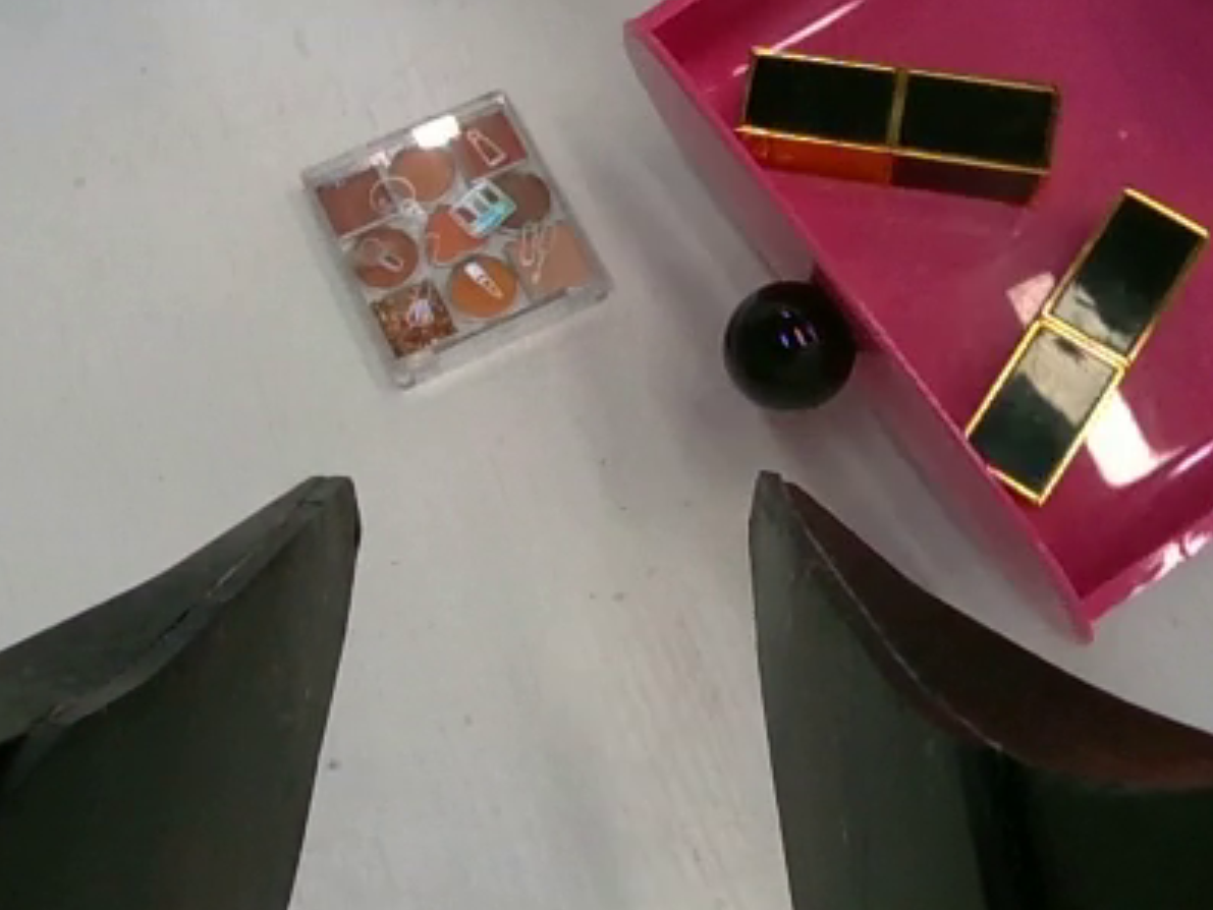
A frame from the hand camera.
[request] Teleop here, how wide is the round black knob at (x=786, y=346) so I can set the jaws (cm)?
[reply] 2.9
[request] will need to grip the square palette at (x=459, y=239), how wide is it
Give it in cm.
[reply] 6.7
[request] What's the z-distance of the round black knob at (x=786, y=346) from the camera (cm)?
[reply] 26.8
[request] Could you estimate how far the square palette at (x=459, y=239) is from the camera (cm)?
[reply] 34.7
